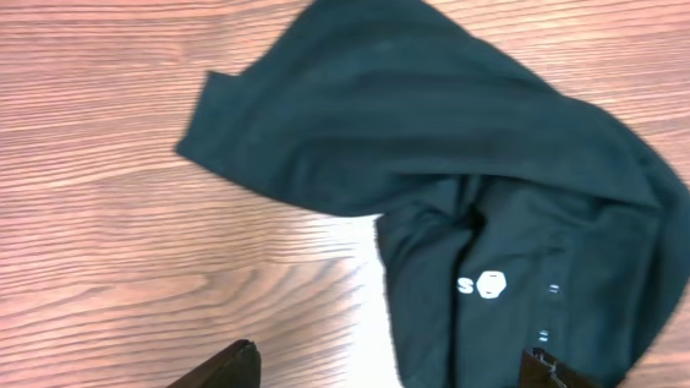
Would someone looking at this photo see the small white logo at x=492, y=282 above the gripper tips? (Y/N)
Y
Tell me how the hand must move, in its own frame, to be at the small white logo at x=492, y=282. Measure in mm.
Right 83 mm; down 117 mm; forward 202 mm
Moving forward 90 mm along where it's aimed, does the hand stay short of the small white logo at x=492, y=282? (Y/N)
Y
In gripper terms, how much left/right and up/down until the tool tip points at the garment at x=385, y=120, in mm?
Left 5 mm; up 2 mm
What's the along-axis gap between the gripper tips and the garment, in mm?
260 mm
